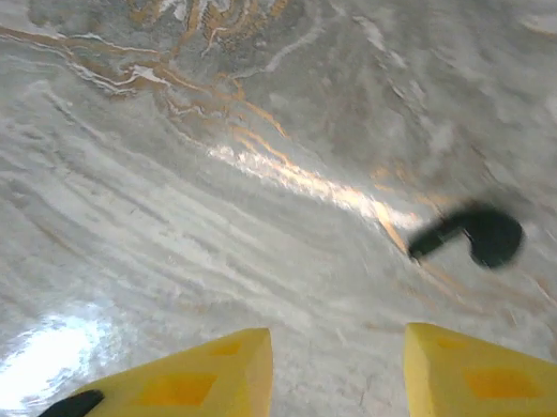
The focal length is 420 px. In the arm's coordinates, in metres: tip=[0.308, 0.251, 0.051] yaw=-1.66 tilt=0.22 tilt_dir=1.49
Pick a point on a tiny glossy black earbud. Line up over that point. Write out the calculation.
Tiny glossy black earbud: at (493, 230)
Spot straight below the gripper: (367, 241)
Offset right in the image ≈ 0.036 m
Offset up in the image ≈ 0.010 m
Image right, in the arm's axes = (cos(yaw), sin(yaw)) = (cos(-1.66), sin(-1.66)) = (-0.089, -0.996)
Image up, in the arm's axes = (-sin(yaw), cos(yaw)) = (0.996, -0.089)
Move = offset right × image right + offset up × image up = 0.036 × (-0.089, -0.996) + 0.010 × (0.996, -0.089) = (0.007, -0.037) m
Target = tip + move = (0.308, 0.251) + (0.007, -0.037) = (0.315, 0.214) m
Distance to move = √(0.007² + (-0.037)²) = 0.038 m
Lined up already (within 0.02 m)? 0.038 ≥ 0.02, so no
